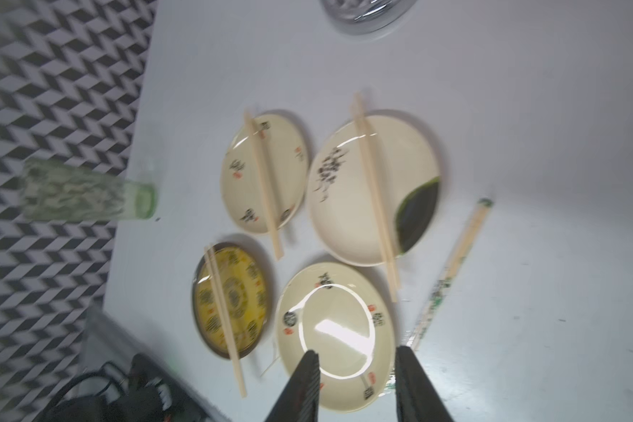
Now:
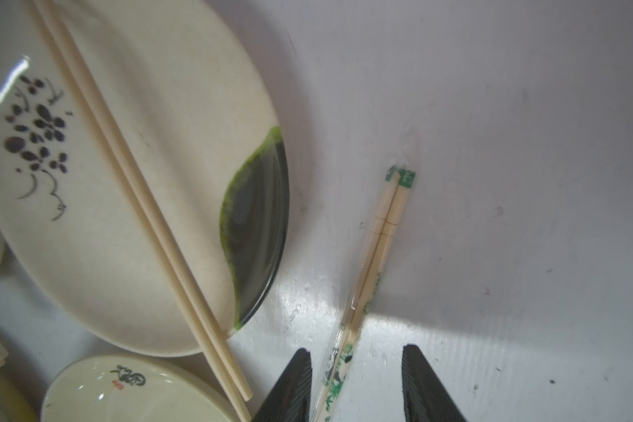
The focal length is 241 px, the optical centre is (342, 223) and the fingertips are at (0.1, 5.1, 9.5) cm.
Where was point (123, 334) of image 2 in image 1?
[341, 253]
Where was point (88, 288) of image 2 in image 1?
[328, 231]
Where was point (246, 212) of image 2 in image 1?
[412, 209]
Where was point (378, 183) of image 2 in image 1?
[475, 204]
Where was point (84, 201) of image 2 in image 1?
[335, 195]
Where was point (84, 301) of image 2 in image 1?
[327, 235]
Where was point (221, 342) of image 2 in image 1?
[393, 259]
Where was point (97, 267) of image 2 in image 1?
[333, 223]
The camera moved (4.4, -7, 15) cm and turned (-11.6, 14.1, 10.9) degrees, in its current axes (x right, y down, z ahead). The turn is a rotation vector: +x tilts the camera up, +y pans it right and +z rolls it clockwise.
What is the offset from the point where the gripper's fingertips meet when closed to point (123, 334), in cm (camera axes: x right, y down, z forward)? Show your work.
Match in image 1: (341, 253)
Lens distortion: small
With the camera's turn undone = (341, 253) rotated by (11.6, -14.1, -10.9) degrees = (282, 210)
Shift in x = 282 - 123 = 159 px
Pixels from centre = 282 - 342 = -60 px
Depth = (focal length × move right - pixels from centre × move ahead) / shift = (241 × 4.4 - (-60) × 15) / 159 = (1060.4 - (-900)) / 159 = 1960.4 / 159 = 12.3 cm
Right of the camera ≈ -11.3 cm
Down from the camera ≈ 5.3 cm
Offset = (right, down, depth) - fingertips = (-11.3, 5.3, 12.3) - (0.1, 5.1, 9.5) = (-11.4, 0.2, 2.8) cm
If I closed now, would that point be between the fingertips? no
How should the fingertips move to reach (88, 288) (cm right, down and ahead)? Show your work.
Match in image 1: (328, 231)
Lens distortion: small
With the camera's turn undone = (328, 231) rotated by (11.6, -14.1, -10.9) degrees = (263, 190)
Shift in x = 263 - 88 = 175 px
Pixels from centre = 263 - 342 = -79 px
Depth = (focal length × move right - pixels from centre × move ahead) / shift = (241 × 4.4 - (-79) × 15) / 175 = (1060.4 - (-1185)) / 175 = 2245.4 / 175 = 12.8 cm
Right of the camera ≈ -13.7 cm
Down from the camera ≈ 3.2 cm
Offset = (right, down, depth) - fingertips = (-13.7, 3.2, 12.8) - (0.1, 5.1, 9.5) = (-13.8, -1.9, 3.3) cm
If I closed now, would that point be between the fingertips? no
